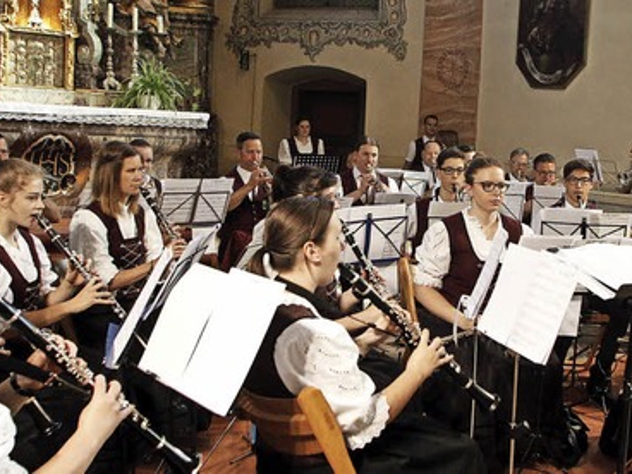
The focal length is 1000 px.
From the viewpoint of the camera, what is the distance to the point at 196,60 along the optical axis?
14146mm

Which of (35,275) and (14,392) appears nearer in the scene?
(14,392)

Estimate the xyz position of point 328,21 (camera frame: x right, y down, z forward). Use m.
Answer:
(0.18, -2.94, 13.68)

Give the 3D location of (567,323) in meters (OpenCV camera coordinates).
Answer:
(1.18, 0.41, 4.61)

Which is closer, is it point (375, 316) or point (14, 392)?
point (14, 392)

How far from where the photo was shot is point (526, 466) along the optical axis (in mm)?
4462

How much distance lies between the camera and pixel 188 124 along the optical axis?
9813mm

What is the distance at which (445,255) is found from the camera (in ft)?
15.4

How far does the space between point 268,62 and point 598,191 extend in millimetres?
5931

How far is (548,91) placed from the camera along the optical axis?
11.7 meters

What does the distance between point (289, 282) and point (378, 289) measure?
62 centimetres

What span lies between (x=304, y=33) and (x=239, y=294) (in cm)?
1180

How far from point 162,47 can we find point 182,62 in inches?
95.1

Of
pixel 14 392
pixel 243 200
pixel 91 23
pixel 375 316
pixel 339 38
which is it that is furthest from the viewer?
pixel 339 38

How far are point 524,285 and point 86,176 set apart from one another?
607 cm

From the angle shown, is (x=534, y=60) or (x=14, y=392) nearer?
(x=14, y=392)

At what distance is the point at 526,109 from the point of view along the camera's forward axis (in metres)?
11.9

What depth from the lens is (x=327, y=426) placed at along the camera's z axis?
249 centimetres

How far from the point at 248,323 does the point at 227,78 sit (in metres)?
12.4

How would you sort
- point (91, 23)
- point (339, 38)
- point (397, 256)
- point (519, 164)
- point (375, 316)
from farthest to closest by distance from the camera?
point (339, 38), point (91, 23), point (519, 164), point (397, 256), point (375, 316)

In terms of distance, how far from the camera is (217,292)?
2493 mm

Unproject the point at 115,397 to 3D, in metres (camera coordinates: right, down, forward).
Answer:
(-0.43, 0.35, 2.19)

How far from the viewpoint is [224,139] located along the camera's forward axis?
14.6 meters
